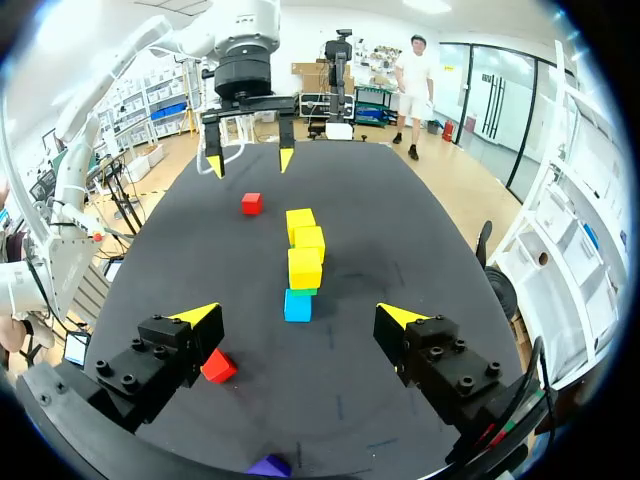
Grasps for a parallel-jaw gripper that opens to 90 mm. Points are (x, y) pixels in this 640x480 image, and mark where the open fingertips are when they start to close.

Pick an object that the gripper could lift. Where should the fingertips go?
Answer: [[286, 256], [330, 253]]

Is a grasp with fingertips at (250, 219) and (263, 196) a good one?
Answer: Yes

